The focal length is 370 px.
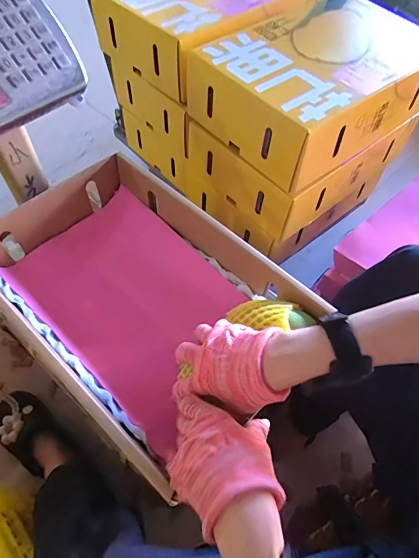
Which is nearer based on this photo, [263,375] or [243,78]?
[263,375]

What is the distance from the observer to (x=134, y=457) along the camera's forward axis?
0.343 m

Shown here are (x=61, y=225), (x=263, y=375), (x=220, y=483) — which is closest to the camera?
(x=220, y=483)

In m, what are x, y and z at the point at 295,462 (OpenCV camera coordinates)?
(0.173, 0.368, 0.719)

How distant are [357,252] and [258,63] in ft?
1.237

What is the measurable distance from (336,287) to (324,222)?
229mm

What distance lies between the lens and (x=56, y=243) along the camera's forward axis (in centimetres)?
59.9

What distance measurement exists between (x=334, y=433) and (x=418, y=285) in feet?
1.340

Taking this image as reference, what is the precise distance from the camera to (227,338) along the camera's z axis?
373 millimetres

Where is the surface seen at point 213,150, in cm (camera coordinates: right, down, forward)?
(0.9, -24.9, 72.9)

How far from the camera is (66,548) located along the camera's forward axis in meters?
0.384

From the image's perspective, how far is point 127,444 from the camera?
0.349 meters

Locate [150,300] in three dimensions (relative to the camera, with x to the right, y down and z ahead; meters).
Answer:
(-0.083, 0.032, 0.522)

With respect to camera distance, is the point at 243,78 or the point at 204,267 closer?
the point at 204,267

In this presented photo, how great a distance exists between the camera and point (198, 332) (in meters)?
0.415

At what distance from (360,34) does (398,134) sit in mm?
207

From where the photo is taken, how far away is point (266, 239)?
74.9 centimetres

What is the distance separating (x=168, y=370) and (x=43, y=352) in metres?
0.152

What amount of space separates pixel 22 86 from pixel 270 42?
43.1 cm

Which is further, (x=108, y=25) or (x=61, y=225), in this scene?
(x=108, y=25)

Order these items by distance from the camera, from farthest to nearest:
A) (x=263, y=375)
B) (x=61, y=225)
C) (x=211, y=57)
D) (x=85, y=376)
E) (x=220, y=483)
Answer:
(x=211, y=57) → (x=61, y=225) → (x=85, y=376) → (x=263, y=375) → (x=220, y=483)

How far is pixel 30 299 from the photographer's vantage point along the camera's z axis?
49.9 cm

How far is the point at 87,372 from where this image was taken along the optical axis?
443 mm
